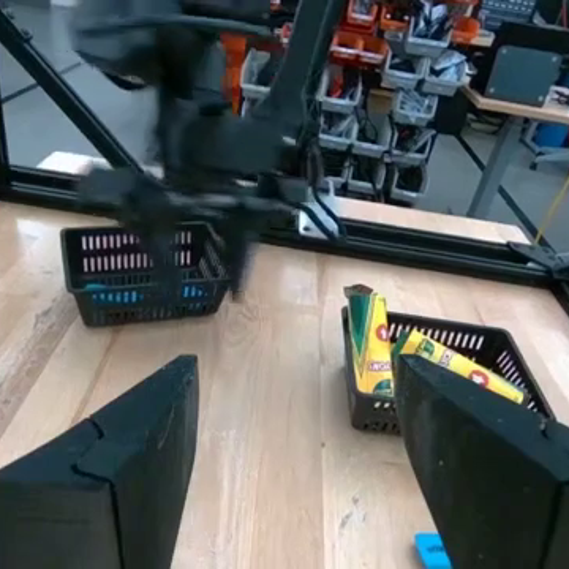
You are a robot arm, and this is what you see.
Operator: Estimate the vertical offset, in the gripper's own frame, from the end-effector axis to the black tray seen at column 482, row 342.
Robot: Move the gripper 6.2 inches down.
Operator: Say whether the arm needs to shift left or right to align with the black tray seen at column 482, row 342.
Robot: Right, no doubt.
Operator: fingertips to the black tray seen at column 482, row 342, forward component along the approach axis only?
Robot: About 13.0 inches along the axis.
